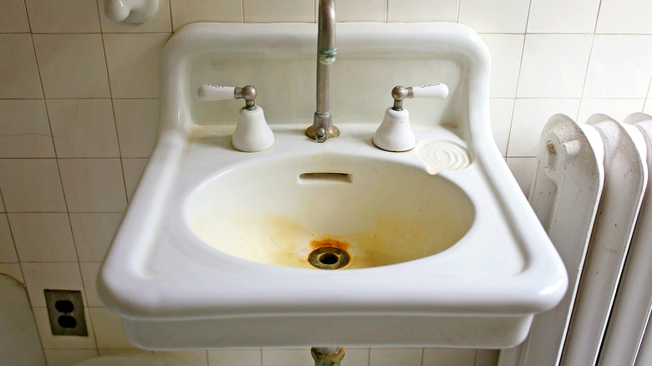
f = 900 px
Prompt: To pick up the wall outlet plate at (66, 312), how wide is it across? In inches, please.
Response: 2.6

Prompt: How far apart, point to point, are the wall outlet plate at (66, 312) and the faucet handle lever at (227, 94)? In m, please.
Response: 0.595

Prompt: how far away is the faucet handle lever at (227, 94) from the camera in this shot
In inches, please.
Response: 49.6

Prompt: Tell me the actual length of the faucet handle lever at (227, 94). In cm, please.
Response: 8.1

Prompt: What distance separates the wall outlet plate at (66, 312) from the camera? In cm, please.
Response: 160.5

